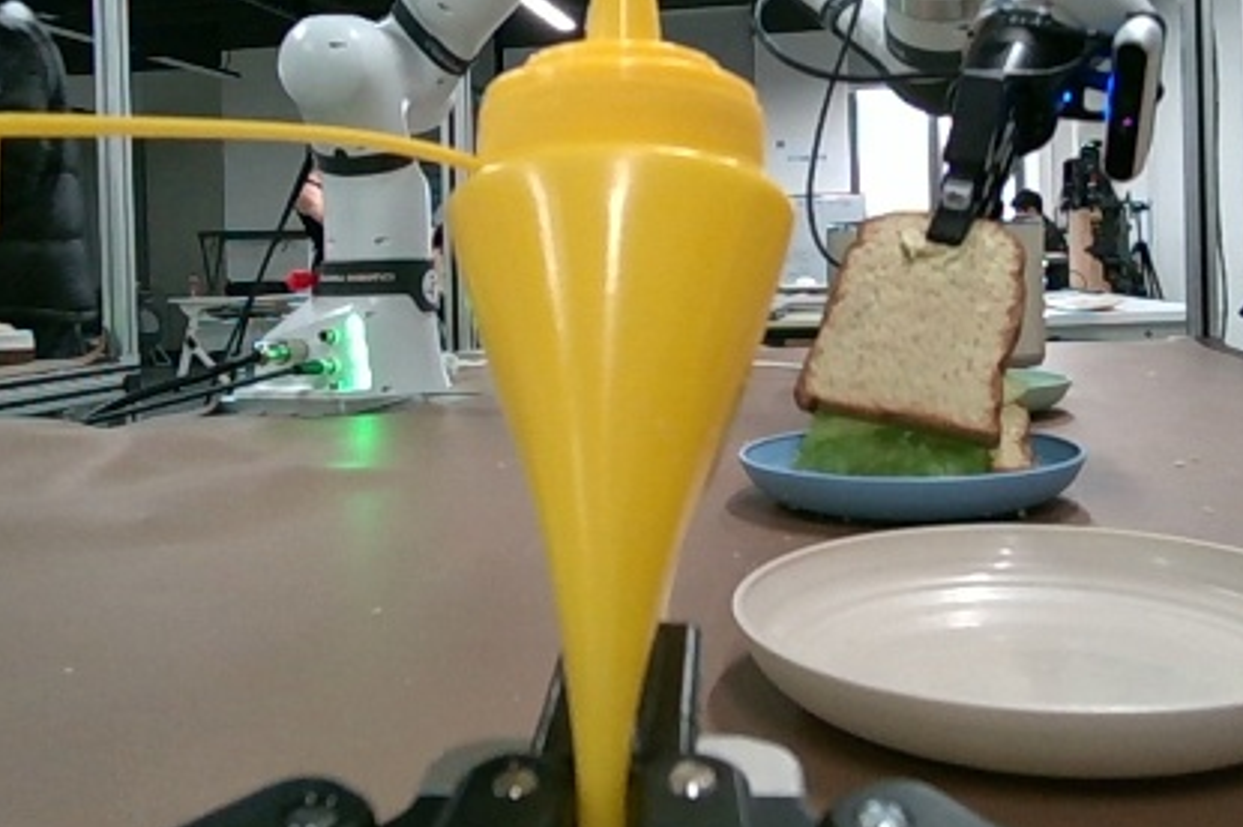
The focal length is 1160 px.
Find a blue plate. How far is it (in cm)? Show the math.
Position in the image: (1010, 492)
Endpoints: (749, 476), (1070, 480)
Size in the image = sqrt((1070 - 749)**2 + (480 - 476)**2) = 321 px
Real size ~ 16.8 cm
Distance from the camera = focal length * real size / size in the image = 1160 * 16.8 / 321 = 60.7 cm
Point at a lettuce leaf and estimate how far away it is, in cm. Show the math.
Position in the image: (837, 447)
Endpoints: (802, 440), (990, 457)
Size in the image = sqrt((990 - 802)**2 + (457 - 440)**2) = 189 px
Real size ~ 10.7 cm
Distance from the camera = focal length * real size / size in the image = 1160 * 10.7 / 189 = 65.7 cm
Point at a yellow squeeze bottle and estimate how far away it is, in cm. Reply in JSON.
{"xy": [624, 223], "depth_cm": 13.1}
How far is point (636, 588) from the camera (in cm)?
12.7
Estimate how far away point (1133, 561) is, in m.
0.44
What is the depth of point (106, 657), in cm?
41.4
